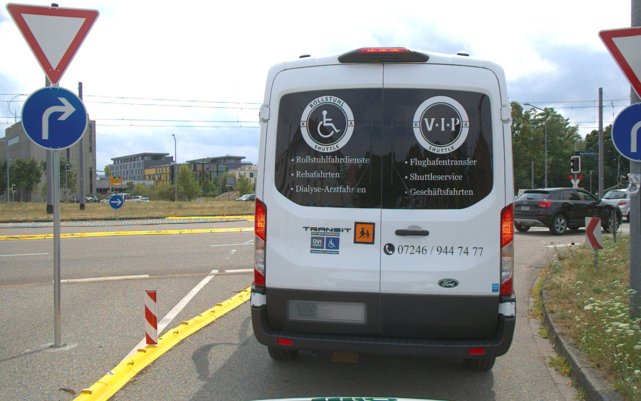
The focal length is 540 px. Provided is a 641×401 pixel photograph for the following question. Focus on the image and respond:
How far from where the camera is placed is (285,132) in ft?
13.1

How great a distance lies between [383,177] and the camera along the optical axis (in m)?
3.81

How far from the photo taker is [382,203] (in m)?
3.83

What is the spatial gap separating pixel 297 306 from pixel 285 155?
1063mm

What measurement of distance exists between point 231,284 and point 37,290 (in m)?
2.94

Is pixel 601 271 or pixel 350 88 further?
pixel 601 271

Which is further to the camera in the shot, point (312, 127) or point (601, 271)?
point (601, 271)

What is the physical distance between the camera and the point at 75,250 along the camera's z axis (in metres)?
13.4

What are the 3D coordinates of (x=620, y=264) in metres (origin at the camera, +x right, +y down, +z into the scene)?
(5.21, 1.14, 9.52)

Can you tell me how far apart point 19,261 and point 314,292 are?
1010 centimetres

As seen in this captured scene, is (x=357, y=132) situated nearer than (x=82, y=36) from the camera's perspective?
Yes

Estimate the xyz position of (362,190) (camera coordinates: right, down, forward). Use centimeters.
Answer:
(26, -5, 381)

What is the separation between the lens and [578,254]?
436 inches

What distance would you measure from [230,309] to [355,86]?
3844mm

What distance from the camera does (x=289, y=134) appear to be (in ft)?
13.3

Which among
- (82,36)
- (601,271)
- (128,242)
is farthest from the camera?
(128,242)

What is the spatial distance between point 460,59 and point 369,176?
105 centimetres

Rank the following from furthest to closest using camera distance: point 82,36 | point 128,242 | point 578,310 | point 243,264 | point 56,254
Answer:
point 128,242 → point 56,254 → point 243,264 → point 578,310 → point 82,36

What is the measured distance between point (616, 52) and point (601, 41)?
0.20 meters

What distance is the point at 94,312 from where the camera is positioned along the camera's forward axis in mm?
6784

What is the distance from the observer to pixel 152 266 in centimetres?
1078

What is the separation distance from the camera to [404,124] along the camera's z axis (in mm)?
3920

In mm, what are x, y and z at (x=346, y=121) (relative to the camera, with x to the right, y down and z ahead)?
(154, -530, 3952)
